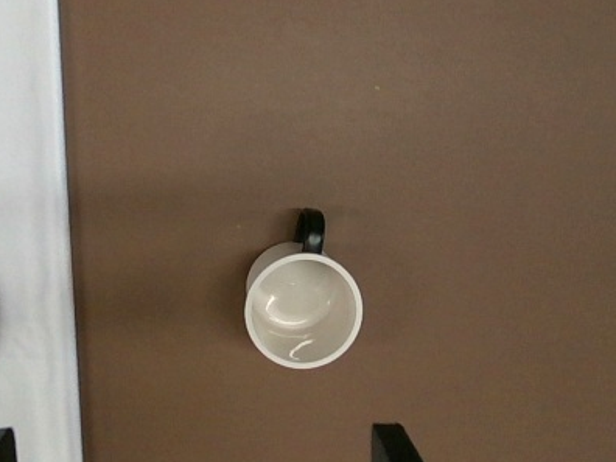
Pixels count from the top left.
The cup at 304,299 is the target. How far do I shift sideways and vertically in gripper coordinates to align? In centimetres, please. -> Right by 8.0 centimetres, then down by 6.4 centimetres.
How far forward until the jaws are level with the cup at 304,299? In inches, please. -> Approximately 15.7 inches.
